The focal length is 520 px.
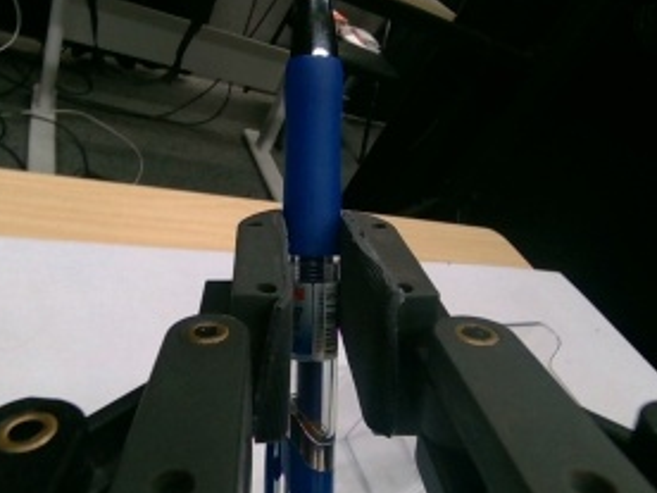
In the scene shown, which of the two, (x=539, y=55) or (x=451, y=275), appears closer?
(x=451, y=275)

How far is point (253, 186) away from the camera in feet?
5.636

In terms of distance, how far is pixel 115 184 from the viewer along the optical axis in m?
0.418

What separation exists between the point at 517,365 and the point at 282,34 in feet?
7.114

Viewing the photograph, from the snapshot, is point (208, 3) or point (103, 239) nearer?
point (103, 239)

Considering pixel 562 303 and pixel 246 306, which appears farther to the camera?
pixel 562 303

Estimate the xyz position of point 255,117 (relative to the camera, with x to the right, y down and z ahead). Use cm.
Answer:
(-30.5, -53.3, 213.2)

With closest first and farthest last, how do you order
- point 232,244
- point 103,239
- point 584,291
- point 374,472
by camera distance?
point 374,472
point 103,239
point 232,244
point 584,291

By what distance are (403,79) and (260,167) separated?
0.666 m

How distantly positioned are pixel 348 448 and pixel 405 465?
38 millimetres

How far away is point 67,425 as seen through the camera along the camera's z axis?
0.183 ft

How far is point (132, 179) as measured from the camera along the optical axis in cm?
144.6

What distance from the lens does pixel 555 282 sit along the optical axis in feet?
2.005

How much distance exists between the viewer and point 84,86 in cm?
171.1

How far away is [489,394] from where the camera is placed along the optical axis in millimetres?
64

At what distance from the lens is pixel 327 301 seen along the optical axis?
4.15 inches

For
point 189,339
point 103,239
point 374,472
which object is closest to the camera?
point 189,339

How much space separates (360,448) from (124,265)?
188 mm

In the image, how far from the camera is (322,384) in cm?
10.4

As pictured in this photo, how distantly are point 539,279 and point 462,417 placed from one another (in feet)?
1.887

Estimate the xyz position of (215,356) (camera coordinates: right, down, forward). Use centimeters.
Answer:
(-1.5, 1.5, 6.7)

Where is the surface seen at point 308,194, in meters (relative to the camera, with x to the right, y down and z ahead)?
(-0.005, -0.011, 0.109)

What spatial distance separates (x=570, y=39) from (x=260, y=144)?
100.6 cm
